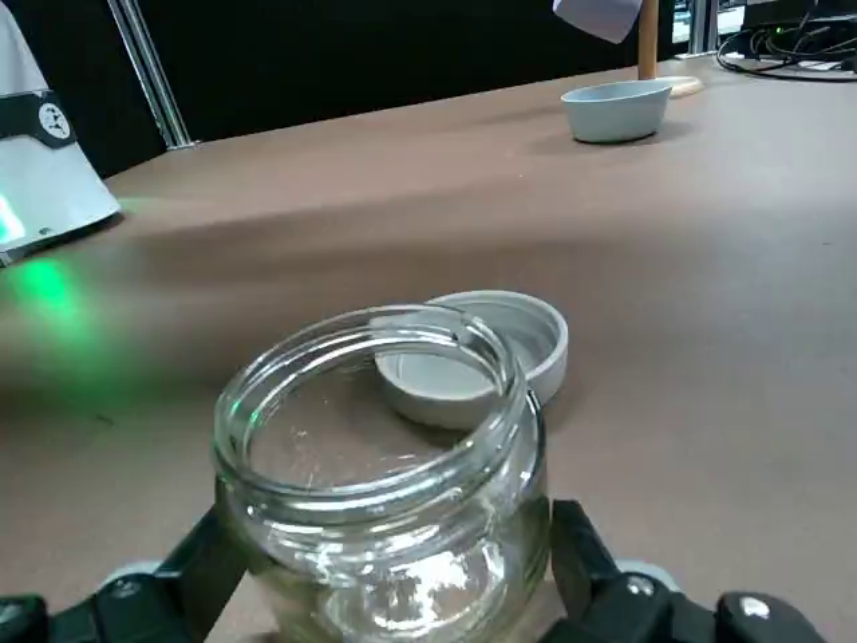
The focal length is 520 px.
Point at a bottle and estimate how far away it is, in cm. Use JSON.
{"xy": [383, 494], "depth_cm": 11.2}
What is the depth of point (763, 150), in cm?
45.3
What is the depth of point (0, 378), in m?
0.32
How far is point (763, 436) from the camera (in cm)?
17.8
